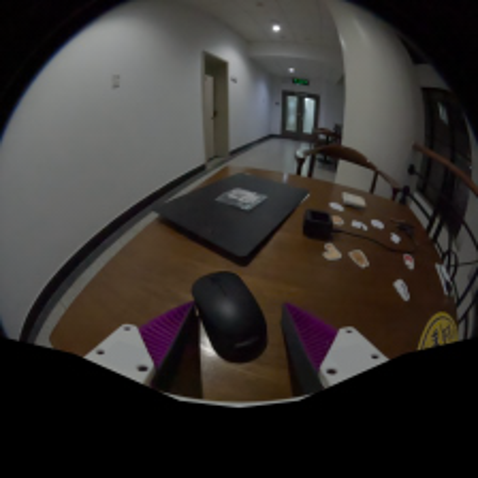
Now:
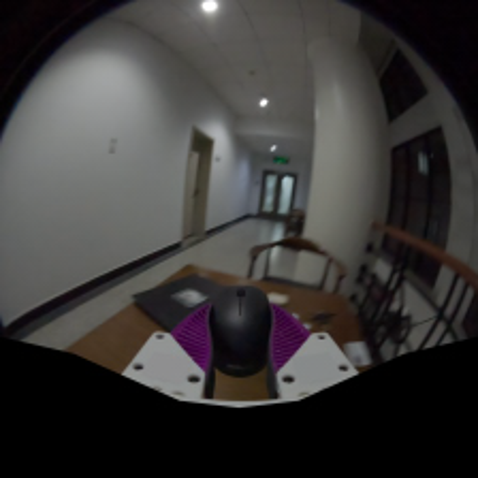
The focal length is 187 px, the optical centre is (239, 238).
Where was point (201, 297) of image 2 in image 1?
[258, 196]
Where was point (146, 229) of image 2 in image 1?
[165, 155]
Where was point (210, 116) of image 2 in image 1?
[219, 41]
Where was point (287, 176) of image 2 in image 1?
[308, 96]
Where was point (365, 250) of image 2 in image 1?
[408, 171]
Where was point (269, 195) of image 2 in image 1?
[292, 115]
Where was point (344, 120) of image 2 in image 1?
[373, 45]
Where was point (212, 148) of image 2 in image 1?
[226, 70]
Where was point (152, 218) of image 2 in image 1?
[171, 143]
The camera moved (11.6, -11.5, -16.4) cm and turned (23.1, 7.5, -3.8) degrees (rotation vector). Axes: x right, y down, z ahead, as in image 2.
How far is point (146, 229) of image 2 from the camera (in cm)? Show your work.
Same point in image 1: (165, 155)
Lens distortion: too large to triangulate
Estimated depth ≈ 229.2 cm
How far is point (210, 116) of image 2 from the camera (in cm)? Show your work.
Same point in image 1: (219, 41)
Lens distortion: too large to triangulate
Estimated depth ≈ 298.4 cm
